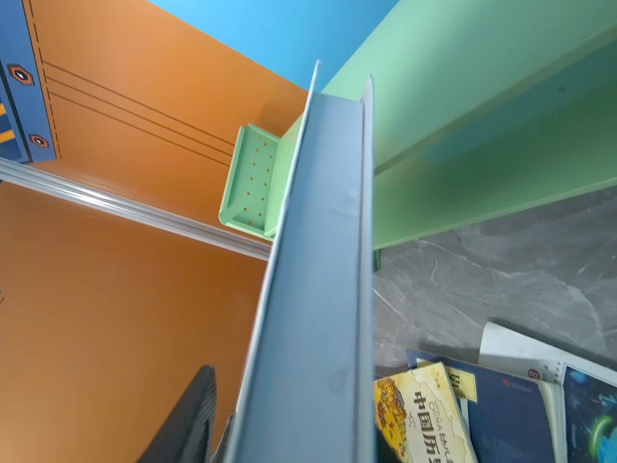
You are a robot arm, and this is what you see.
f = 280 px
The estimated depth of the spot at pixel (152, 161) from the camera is 690 mm.
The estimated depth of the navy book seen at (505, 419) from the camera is 371 mm.
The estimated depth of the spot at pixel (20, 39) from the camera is 424 mm.
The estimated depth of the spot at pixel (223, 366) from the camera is 855 mm.
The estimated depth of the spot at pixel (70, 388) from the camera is 628 mm.
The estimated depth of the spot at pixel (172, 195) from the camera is 817 mm.
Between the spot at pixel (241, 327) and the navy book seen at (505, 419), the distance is 730 mm.
